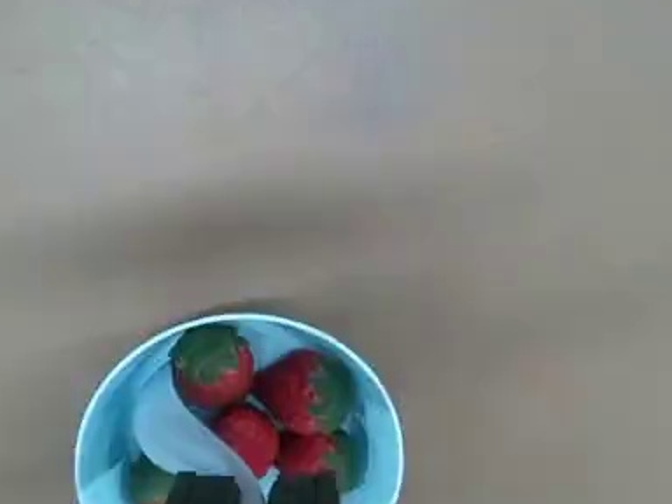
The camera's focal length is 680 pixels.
1. How far off is the surface at (95,207) from whoever took this picture? Report lengths in millimetres. Answer in JSON.
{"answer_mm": 262}
2. Estimate the real-world distance between the surface at (95,207) and the surface at (287,293). Report lengths in millimetres. Answer in JSON.
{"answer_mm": 84}
3. What is the distance between the surface at (186,350) and the surface at (415,63), measured point to point? Report lengths in millimetres. Answer in JSON.
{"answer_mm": 143}
4. Estimate the distance between the camera and the surface at (186,350). Report lengths in millimetres. Answer in JSON.
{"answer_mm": 241}
5. Depth of the surface at (359,401) from the viewer? Report lengths in millimetres. Answer in JSON.
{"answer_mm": 267}
6. what is distance of the surface at (272,9) to the camera
Report lengths in millimetres. Answer in JSON.
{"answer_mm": 262}
7. What's the depth of the surface at (42,356) in this frame? Report lengths in millimetres. Answer in JSON.
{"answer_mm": 268}
8. how about the surface at (287,293), is it farther than 120 millimeters from the camera
Answer in JSON.
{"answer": true}
